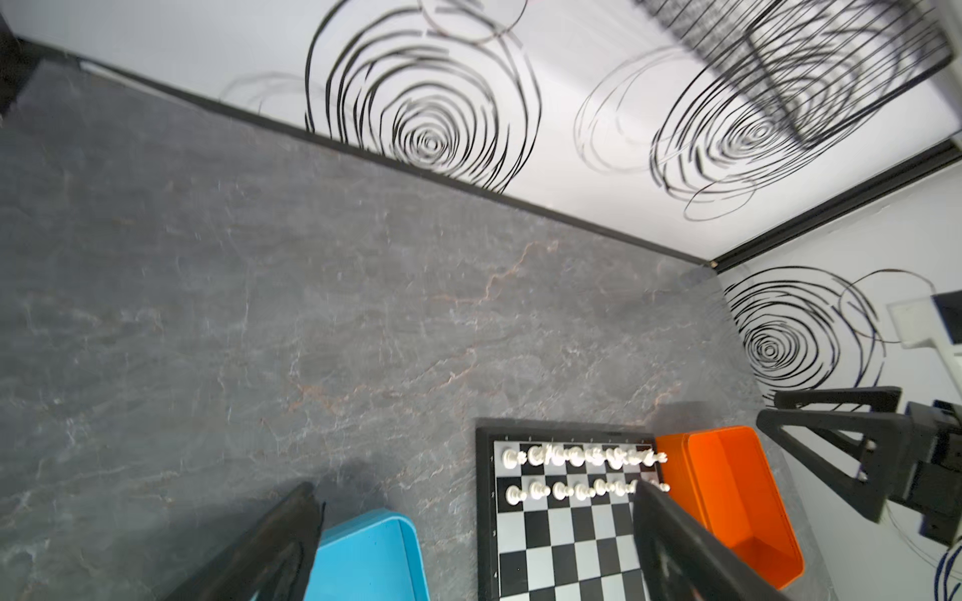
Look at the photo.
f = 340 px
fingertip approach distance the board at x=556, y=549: 14.7 cm.
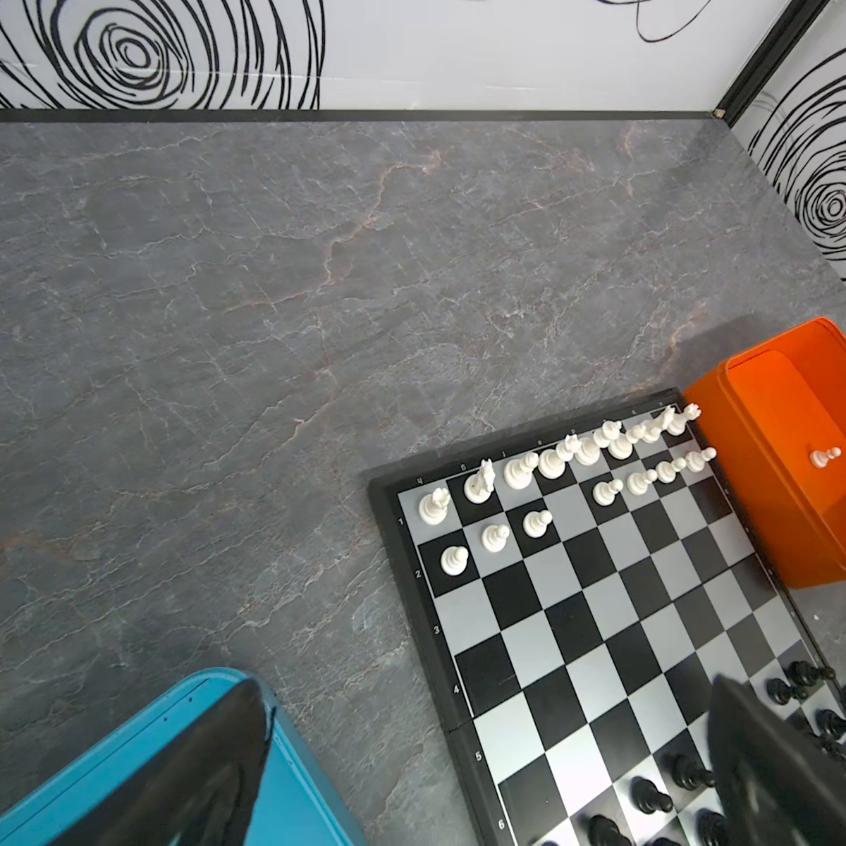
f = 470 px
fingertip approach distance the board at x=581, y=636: 15.2 cm.
